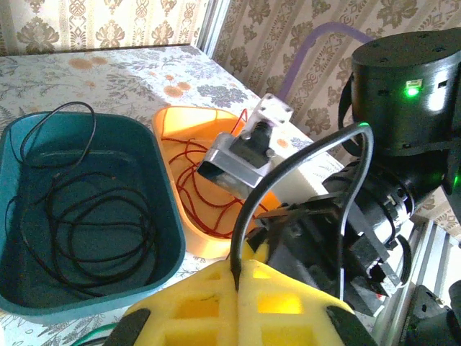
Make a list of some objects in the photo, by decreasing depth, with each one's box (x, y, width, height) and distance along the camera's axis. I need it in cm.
1. orange plastic bin: [152, 107, 127, 151], 45.8 cm
2. teal plastic bin: [0, 112, 185, 212], 40.5 cm

